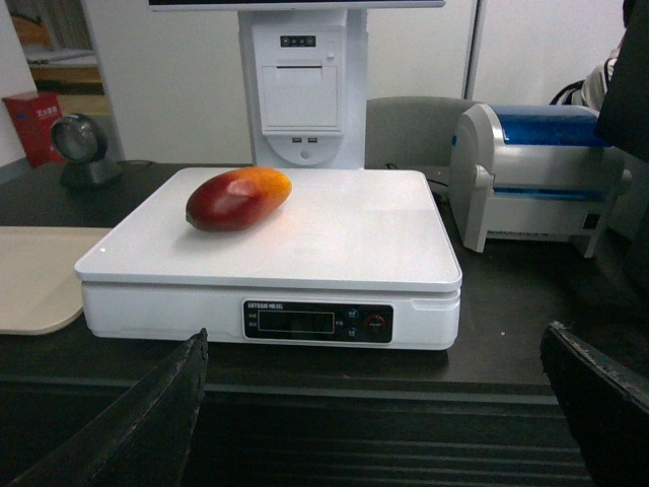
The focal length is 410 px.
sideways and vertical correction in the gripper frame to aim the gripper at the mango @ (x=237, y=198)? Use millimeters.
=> left: 105 and down: 84
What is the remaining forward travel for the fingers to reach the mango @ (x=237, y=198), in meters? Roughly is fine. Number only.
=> 0.29
